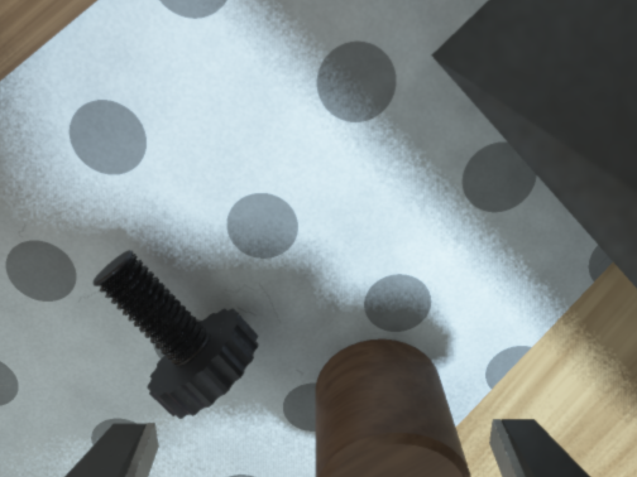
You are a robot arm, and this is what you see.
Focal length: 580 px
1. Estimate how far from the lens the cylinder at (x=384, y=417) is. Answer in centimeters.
About 10.8 centimeters from the camera.
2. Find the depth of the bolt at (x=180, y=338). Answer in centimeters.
Looks like 11.4 centimeters.
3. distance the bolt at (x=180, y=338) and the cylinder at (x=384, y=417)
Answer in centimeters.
Around 4.3 centimeters, point to point.
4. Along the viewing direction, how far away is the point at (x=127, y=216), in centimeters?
I'd say 12.0 centimeters.
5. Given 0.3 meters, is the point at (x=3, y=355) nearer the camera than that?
Yes
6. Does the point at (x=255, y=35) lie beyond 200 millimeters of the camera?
No
